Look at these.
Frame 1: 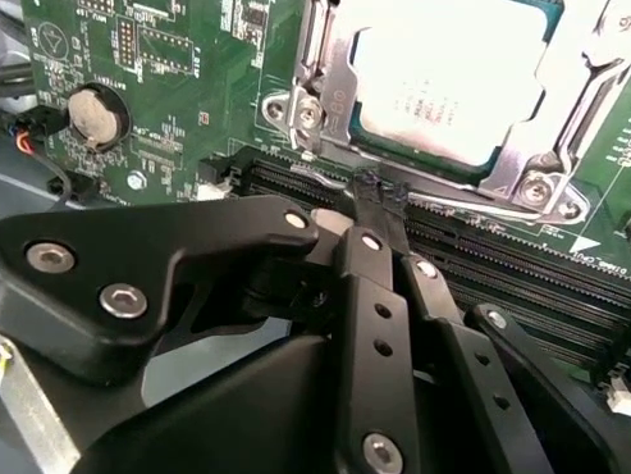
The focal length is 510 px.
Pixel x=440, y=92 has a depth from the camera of 5 inches.
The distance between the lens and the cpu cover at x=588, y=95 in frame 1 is 5 inches.
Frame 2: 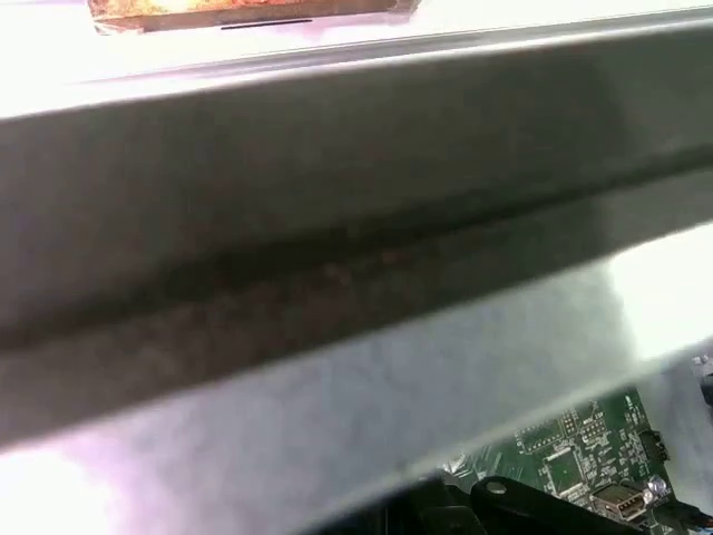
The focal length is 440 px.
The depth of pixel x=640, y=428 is 8 inches.
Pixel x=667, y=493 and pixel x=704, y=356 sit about 3 inches from each other.
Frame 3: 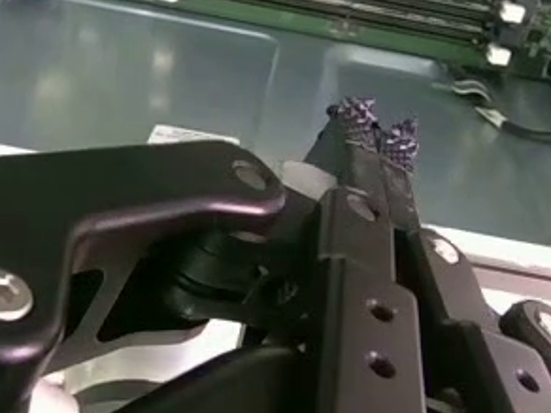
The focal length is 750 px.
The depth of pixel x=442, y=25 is 13 inches.
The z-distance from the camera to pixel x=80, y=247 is 3 inches.
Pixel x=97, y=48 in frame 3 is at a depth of 12 inches.
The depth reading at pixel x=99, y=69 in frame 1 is 7 inches.
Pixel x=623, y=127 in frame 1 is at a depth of 5 inches.
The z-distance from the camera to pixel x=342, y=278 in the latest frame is 4 inches.
